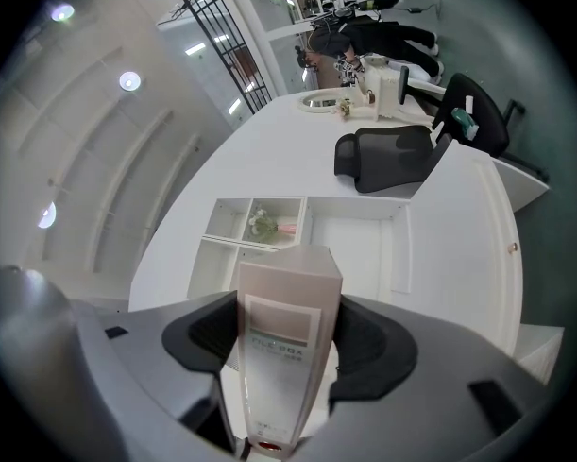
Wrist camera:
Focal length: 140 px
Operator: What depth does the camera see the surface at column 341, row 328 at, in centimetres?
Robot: About 7.3 centimetres.
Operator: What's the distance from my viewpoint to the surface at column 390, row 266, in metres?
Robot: About 0.709 metres.
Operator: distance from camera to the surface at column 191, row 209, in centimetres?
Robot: About 143.9 centimetres.
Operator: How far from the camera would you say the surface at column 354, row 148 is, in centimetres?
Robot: About 88.6 centimetres.
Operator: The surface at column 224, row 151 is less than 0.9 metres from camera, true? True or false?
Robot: False.
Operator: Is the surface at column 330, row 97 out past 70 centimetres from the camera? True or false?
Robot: True.
